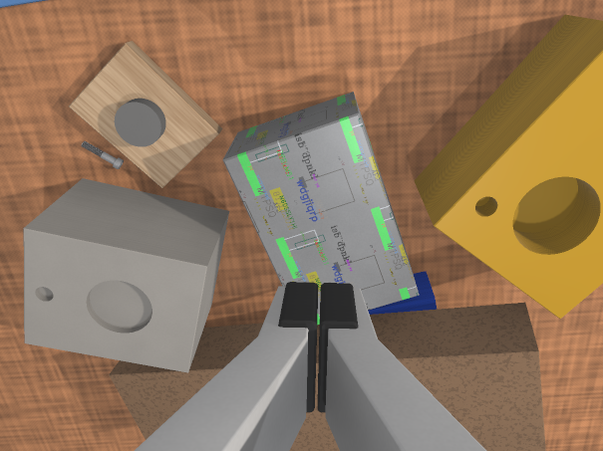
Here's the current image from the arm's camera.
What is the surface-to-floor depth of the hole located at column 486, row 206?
About 1.2 cm.

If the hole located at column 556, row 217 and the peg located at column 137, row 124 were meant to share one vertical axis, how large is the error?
About 21.1 cm.

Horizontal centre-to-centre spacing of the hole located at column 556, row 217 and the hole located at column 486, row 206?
About 3.5 cm.

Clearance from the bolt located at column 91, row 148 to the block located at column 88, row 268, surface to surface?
About 1.2 cm.

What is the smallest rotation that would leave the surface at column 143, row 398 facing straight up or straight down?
About 11°.

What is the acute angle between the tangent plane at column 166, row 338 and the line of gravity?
About 90°.

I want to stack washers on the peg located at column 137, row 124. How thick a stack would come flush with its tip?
About 0.9 cm.

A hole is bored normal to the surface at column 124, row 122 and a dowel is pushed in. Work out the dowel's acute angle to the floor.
About 90°.

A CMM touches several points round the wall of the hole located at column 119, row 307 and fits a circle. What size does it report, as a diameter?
About 3.3 cm.

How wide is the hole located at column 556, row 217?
About 4.2 cm.

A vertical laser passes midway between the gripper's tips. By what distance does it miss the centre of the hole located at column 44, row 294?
About 15.0 cm.

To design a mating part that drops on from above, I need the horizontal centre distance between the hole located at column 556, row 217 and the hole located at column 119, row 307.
About 22.1 cm.

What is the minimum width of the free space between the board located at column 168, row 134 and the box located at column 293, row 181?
About 0.9 cm.

